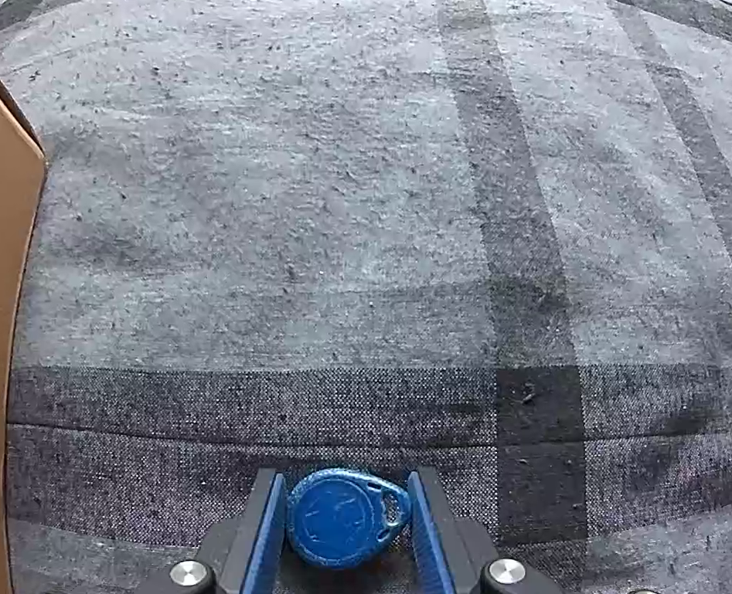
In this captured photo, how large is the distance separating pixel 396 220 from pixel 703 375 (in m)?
0.12

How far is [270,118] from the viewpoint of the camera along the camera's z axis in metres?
0.18

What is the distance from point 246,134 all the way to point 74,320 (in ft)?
0.31

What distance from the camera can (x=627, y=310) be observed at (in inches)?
5.81

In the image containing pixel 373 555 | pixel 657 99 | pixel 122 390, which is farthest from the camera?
pixel 657 99

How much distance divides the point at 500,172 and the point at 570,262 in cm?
4.2

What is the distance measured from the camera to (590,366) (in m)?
0.14

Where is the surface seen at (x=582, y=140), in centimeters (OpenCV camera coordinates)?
(9.0, -6.8, 17.9)

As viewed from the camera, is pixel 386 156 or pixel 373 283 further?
pixel 386 156

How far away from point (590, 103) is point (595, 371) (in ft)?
0.42

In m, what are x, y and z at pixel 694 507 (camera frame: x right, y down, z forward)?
(0.112, 0.066, 0.121)

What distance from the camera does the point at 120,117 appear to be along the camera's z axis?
0.588 ft

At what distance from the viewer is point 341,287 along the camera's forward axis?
0.15m

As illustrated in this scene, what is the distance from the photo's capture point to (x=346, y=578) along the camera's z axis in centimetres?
11.5

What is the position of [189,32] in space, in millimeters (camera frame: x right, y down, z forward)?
(-87, -138, 205)

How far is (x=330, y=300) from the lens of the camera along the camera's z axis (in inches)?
5.83

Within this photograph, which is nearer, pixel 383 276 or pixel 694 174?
pixel 383 276

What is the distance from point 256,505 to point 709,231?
0.20 metres

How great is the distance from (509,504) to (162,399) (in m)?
0.11

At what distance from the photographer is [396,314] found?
146 millimetres

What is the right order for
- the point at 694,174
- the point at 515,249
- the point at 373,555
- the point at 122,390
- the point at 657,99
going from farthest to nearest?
the point at 657,99
the point at 694,174
the point at 515,249
the point at 122,390
the point at 373,555

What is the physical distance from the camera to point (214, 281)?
15.0 cm

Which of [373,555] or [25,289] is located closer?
[373,555]
